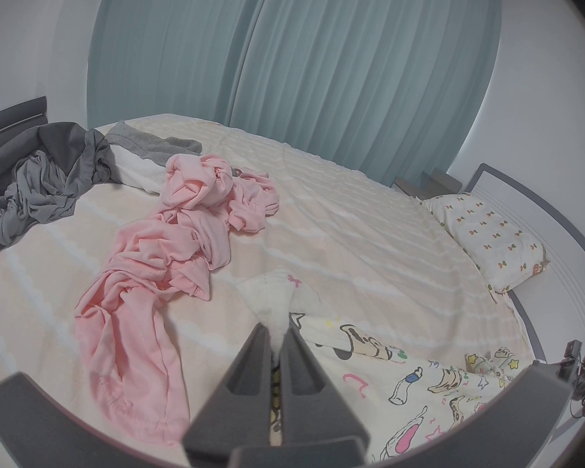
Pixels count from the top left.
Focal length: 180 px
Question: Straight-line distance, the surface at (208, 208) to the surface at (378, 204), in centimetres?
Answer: 60.2 centimetres

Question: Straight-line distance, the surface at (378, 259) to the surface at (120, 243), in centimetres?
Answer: 41.2 centimetres

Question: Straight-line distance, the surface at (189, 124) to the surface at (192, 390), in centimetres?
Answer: 98.7 centimetres

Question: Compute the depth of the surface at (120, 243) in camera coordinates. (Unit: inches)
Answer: 5.8 inches

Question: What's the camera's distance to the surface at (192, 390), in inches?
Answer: 4.3 inches

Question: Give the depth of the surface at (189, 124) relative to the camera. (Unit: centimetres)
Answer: 71.8 centimetres

